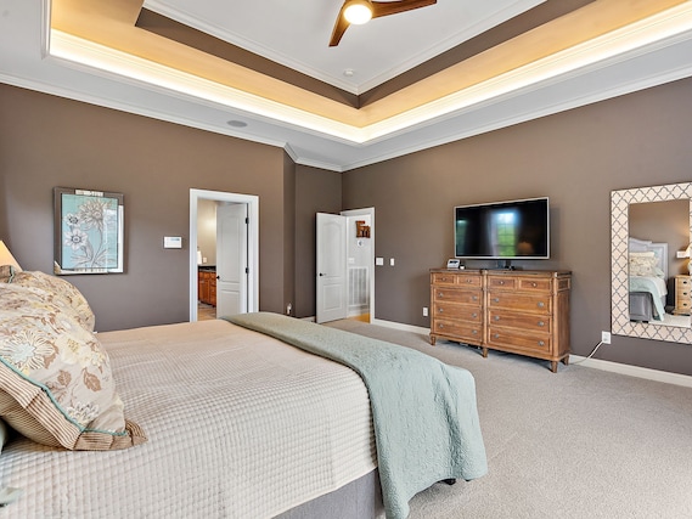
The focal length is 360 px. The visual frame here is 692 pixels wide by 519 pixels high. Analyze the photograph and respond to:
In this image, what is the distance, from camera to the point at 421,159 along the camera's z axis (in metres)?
5.41

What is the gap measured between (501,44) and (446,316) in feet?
9.80

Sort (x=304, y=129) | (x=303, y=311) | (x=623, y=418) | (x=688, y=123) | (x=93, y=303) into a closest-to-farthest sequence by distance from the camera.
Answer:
(x=623, y=418)
(x=688, y=123)
(x=93, y=303)
(x=304, y=129)
(x=303, y=311)

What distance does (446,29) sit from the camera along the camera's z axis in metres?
3.32

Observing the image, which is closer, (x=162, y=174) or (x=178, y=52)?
(x=178, y=52)

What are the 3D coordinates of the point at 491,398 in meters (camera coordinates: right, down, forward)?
(1.22, 1.16, 2.97)

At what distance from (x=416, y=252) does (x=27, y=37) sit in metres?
4.66

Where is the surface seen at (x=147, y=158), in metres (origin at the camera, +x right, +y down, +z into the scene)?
(-2.27, -1.16, 4.28)

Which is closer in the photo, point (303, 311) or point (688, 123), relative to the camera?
point (688, 123)

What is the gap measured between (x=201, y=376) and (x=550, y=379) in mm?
3220

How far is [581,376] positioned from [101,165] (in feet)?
17.7

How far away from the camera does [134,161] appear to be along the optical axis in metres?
4.19

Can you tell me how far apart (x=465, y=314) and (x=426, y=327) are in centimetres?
112

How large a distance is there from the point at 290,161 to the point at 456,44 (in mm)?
3081

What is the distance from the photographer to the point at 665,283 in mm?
3204

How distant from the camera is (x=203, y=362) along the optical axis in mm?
1749

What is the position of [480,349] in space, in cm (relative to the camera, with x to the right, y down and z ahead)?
(167, 111, 439)

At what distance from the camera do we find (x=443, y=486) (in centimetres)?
184

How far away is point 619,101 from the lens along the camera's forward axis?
3.50 metres

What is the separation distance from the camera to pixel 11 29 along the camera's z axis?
9.13ft

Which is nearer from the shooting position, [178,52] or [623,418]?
[623,418]

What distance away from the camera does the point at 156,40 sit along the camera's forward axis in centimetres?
340

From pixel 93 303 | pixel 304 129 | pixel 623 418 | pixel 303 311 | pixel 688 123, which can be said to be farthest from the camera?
pixel 303 311
